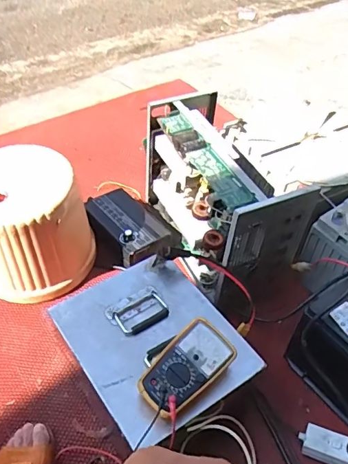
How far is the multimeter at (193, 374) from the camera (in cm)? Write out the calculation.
Edges: (220, 332), (148, 405)
Real size ≈ 16.7 cm
Size in the image = sqrt((220 - 148)^2 + (405 - 332)^2) = 103 px
Focal length ≈ 450 px
Depth = focal length * real size / size in the image = 450 * 16.7 / 103 = 73.0 cm
